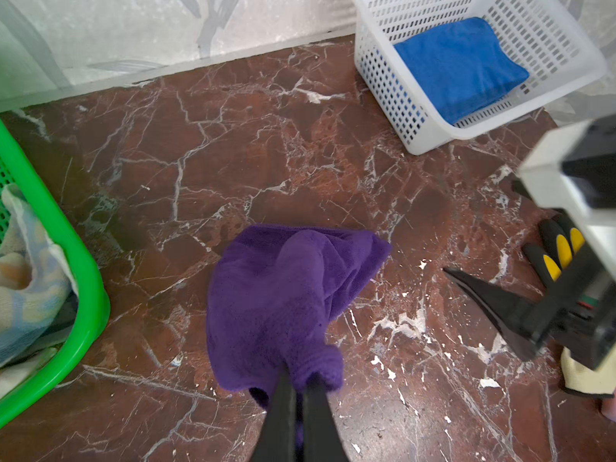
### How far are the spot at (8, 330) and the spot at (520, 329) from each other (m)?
Close to 0.344 m.

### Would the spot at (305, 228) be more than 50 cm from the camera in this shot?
No.

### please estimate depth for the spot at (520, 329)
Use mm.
Roughly 163 mm.

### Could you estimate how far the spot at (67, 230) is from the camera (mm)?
I'd say 212 mm.

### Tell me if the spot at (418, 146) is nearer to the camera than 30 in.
Yes.

